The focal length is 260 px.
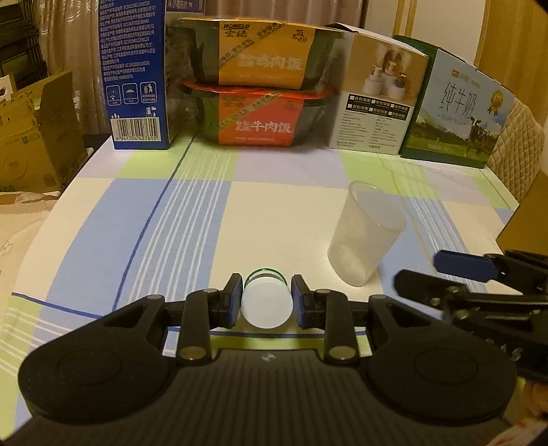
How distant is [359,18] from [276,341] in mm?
1380

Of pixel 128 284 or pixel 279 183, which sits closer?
pixel 128 284

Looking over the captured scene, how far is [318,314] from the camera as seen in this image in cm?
10.2

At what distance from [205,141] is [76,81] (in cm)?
139.6

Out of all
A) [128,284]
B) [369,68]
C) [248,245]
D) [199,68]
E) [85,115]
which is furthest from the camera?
[85,115]

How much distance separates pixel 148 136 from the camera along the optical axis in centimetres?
30.7

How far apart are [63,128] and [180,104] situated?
0.765m

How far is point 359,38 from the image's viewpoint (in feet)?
0.833

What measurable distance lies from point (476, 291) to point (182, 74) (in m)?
0.440

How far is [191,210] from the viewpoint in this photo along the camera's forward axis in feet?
0.814

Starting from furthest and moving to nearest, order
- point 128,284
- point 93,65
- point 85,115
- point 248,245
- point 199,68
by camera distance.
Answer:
point 85,115, point 93,65, point 199,68, point 248,245, point 128,284

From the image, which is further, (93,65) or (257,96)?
(93,65)

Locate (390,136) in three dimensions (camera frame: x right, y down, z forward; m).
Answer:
(0.196, -0.129, 0.361)

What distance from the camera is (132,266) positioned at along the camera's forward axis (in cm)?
19.2

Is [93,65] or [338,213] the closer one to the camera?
[338,213]

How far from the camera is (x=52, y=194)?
688 mm

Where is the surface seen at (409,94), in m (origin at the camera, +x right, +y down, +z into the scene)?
(0.213, -0.184, 0.310)

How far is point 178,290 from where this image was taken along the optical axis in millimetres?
184

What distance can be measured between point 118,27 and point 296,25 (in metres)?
0.207

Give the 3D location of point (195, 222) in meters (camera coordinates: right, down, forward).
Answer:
(-0.069, 0.005, 0.237)

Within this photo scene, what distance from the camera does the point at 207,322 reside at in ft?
0.255

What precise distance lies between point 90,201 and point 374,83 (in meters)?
0.392

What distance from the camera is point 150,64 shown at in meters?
0.241
